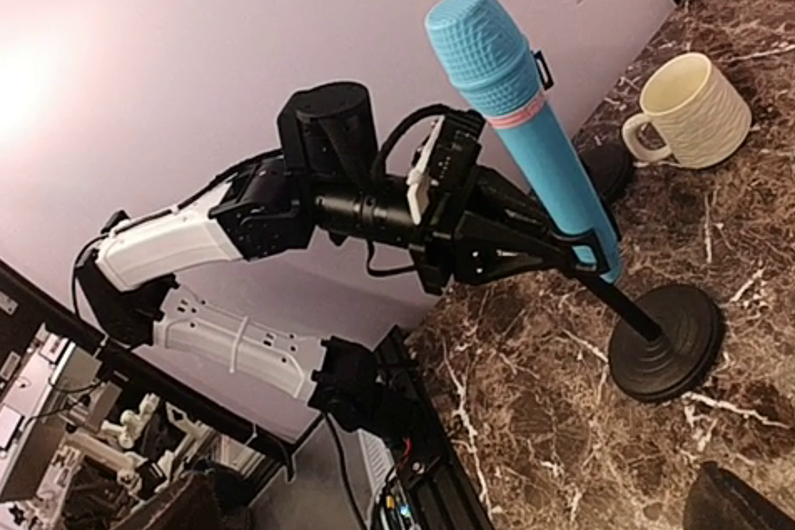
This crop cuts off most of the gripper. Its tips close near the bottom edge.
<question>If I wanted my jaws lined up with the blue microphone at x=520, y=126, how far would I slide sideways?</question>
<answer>3.3 cm to the right, roughly.</answer>
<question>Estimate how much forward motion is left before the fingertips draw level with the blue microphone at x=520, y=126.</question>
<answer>22.7 cm more.</answer>
